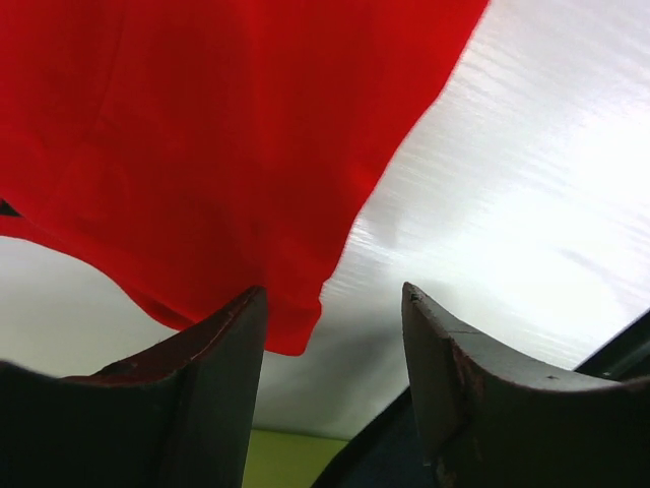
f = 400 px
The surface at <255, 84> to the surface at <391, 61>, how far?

41 millimeters

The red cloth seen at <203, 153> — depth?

129 millimeters

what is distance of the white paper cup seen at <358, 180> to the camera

The camera can't see the white paper cup from here.

